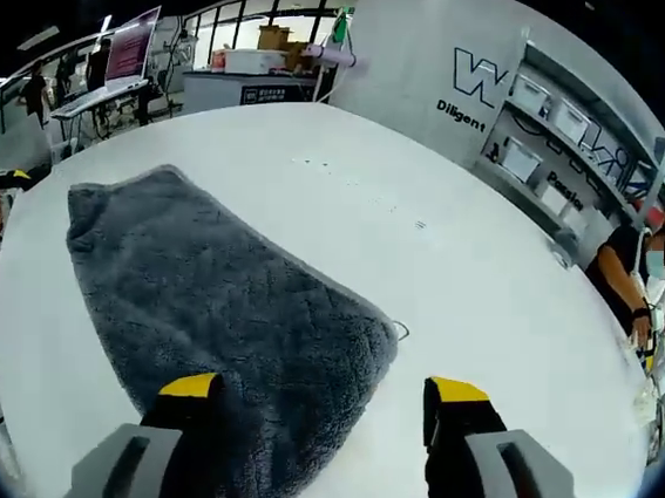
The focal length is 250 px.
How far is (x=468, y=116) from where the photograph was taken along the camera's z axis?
72.59 inches

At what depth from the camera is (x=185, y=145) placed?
409 millimetres

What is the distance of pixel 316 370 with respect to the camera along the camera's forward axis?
0.138m

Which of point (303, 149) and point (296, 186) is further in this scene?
point (303, 149)

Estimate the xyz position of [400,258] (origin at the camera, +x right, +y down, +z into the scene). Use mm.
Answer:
(86, 11, 304)

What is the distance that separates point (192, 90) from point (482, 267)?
9.520 ft

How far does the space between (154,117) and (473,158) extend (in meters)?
4.477

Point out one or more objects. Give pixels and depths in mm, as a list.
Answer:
- towel (217, 313): 154 mm

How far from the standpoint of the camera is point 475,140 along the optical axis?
190.5 centimetres

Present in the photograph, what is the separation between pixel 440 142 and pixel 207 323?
253.8 centimetres

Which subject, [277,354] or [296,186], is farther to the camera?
[296,186]

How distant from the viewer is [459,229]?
1.352ft

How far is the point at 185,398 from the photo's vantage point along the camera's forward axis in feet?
0.229

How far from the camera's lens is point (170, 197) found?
0.222 metres

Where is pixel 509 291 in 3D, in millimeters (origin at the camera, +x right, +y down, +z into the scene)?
(288, 64, 322)

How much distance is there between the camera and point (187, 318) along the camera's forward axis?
0.144 metres

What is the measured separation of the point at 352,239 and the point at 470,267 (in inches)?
7.58

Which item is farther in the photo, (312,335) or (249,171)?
(249,171)
